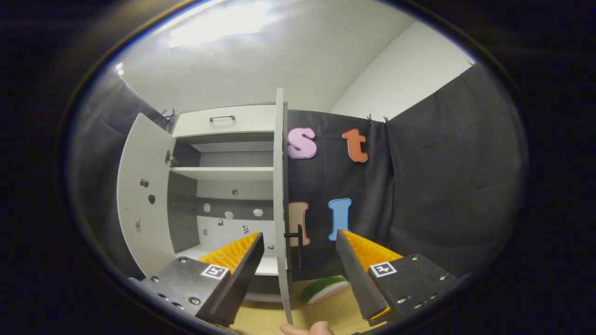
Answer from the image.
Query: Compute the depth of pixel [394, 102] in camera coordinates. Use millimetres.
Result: Approx. 1069 millimetres
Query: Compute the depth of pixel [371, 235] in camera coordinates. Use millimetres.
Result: Approx. 825 millimetres
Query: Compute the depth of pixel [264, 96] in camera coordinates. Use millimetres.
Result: Approx. 2061 millimetres
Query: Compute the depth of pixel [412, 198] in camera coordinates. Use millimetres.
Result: Approx. 725 millimetres
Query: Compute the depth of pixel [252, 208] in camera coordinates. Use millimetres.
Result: Approx. 739 millimetres
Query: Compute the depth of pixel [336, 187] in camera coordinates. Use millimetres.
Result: Approx. 868 millimetres
